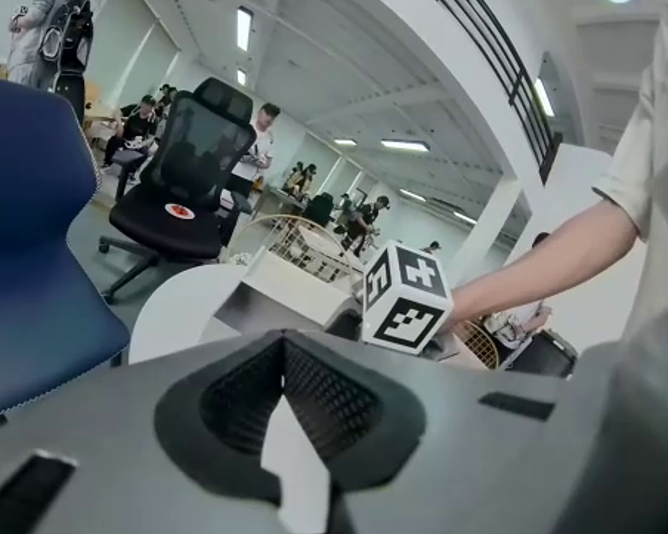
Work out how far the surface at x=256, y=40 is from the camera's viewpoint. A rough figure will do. 228 cm
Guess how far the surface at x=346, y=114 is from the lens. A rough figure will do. 374 cm
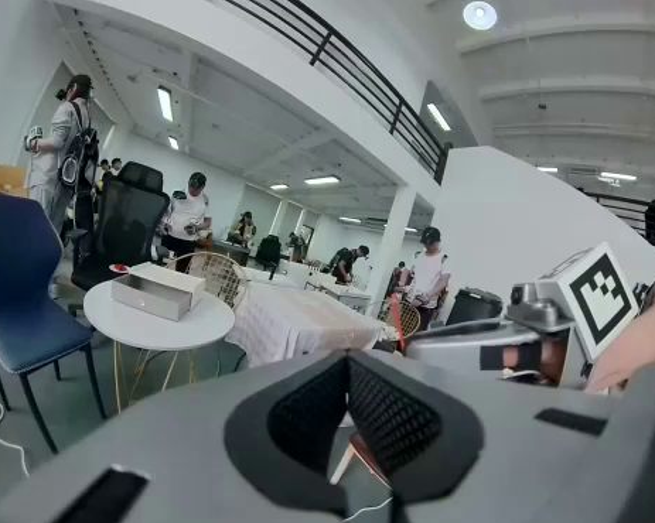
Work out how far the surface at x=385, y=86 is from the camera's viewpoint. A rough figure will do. 255 cm
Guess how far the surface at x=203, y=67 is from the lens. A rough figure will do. 182 cm
